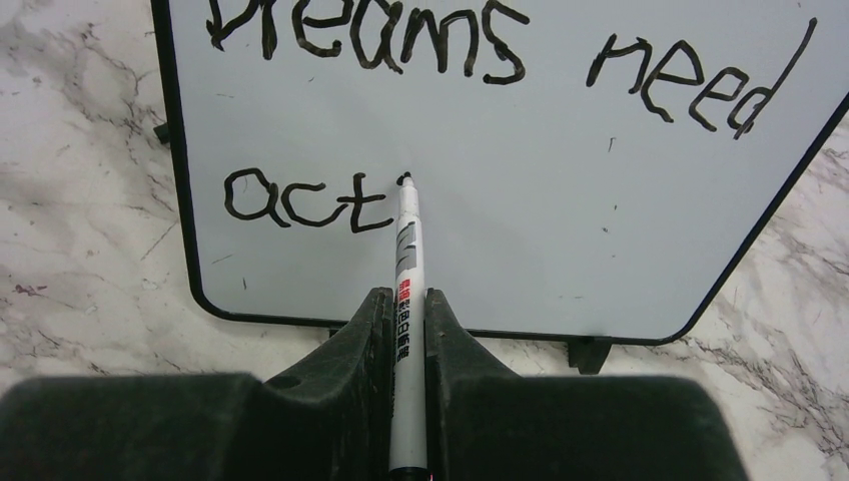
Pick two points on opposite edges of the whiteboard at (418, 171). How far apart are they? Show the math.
Actual size ≈ 29.5 cm
Edge pixels: (175, 171), (801, 171)
Apparent size = 801 - 175 = 626 px
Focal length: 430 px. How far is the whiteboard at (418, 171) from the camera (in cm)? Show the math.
Depth = focal length · actual size / apparent size = 430 · 29.5 / 626 = 20.3 cm
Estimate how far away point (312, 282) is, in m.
0.227
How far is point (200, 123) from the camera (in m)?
0.174
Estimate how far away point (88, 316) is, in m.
0.236
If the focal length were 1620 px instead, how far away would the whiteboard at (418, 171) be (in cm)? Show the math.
Depth = focal length · actual size / apparent size = 1620 · 29.5 / 626 = 76.3 cm
